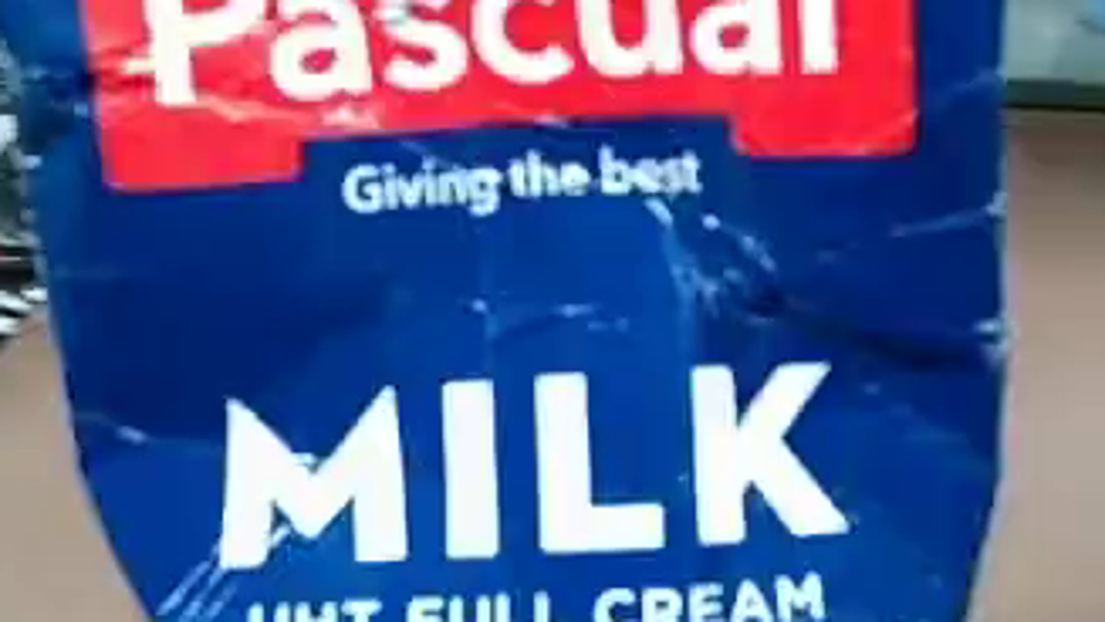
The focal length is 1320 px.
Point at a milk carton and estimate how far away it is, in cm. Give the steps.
Position in the image: (457, 268)
Opposite edges: (45, 263), (1001, 263)
Apparent size = 1001 - 45 = 956 px
Real size ~ 5.9 cm
Depth = focal length * real size / apparent size = 1320 * 5.9 / 956 = 8.1 cm
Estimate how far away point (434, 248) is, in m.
0.08
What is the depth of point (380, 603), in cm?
8.4
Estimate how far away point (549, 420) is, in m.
0.08
